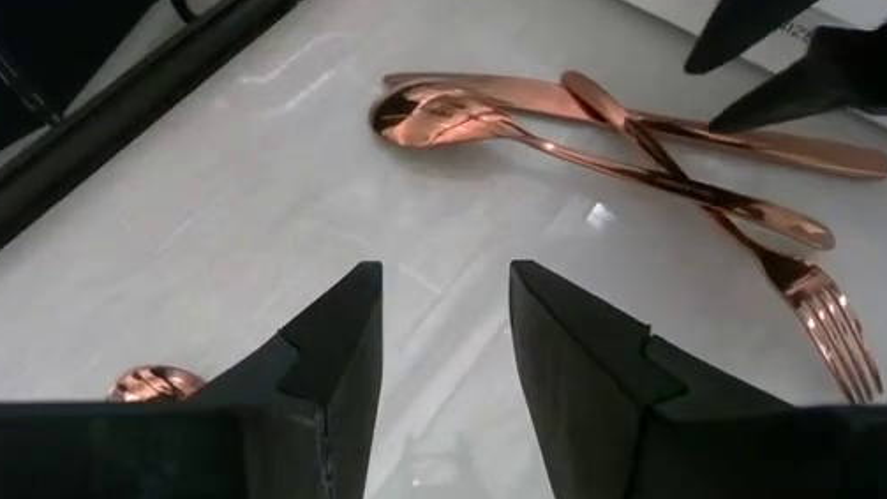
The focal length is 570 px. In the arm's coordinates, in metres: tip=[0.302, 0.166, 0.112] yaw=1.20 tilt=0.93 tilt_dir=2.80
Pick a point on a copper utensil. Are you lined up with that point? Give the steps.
Copper utensil: pixel (431, 115)
Spot straight below the gripper: (444, 419)
Error right in the image ≈ -0.002 m
Error up in the image ≈ 0.134 m
Image right, in the arm's axes = (cos(yaw), sin(yaw)) = (cos(1.20), sin(1.20)) = (0.362, 0.932)
Image up, in the arm's axes = (-sin(yaw), cos(yaw)) = (-0.932, 0.362)
Move = error right · image right + error up · image up = -0.002 · (0.362, 0.932) + 0.134 · (-0.932, 0.362) = (-0.126, 0.047) m
Goal = tip + move = (0.302, 0.166) + (-0.126, 0.047) = (0.176, 0.213) m
Length of the move = √((-0.126)² + 0.047²) = 0.134 m
Lined up (within 0.02 m)? 0.134 ≥ 0.02, so no
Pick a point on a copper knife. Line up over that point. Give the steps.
Copper knife: pixel (529, 96)
Spot straight below the gripper: (444, 419)
Error right in the image ≈ 0.047 m
Error up in the image ≈ 0.148 m
Image right, in the arm's axes = (cos(yaw), sin(yaw)) = (cos(1.20), sin(1.20)) = (0.362, 0.932)
Image up, in the arm's axes = (-sin(yaw), cos(yaw)) = (-0.932, 0.362)
Move = error right · image right + error up · image up = 0.047 · (0.362, 0.932) + 0.148 · (-0.932, 0.362) = (-0.121, 0.097) m
Goal = tip + move = (0.302, 0.166) + (-0.121, 0.097) = (0.181, 0.263) m
Length of the move = √((-0.121)² + 0.097²) = 0.155 m
Lined up already (within 0.02 m)? 0.155 ≥ 0.02, so no
